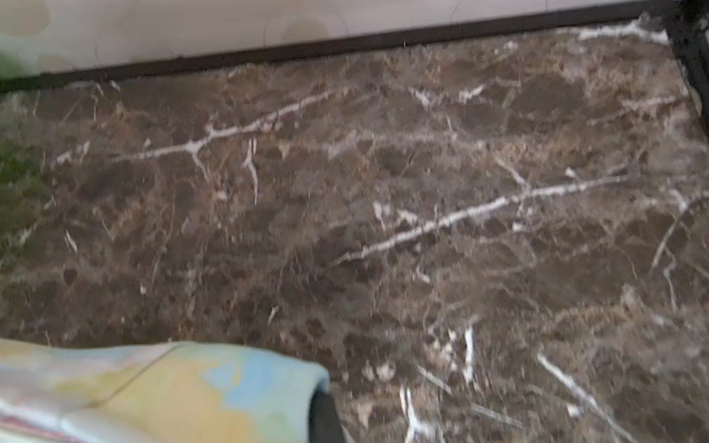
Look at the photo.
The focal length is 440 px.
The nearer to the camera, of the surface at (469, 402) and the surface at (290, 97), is the surface at (469, 402).
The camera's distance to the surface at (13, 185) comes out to 46cm.
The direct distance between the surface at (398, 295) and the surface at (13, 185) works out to 45cm.
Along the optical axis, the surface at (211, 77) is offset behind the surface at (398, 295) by 7cm.
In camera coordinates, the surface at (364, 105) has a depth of 46cm.
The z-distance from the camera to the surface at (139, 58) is 53cm.
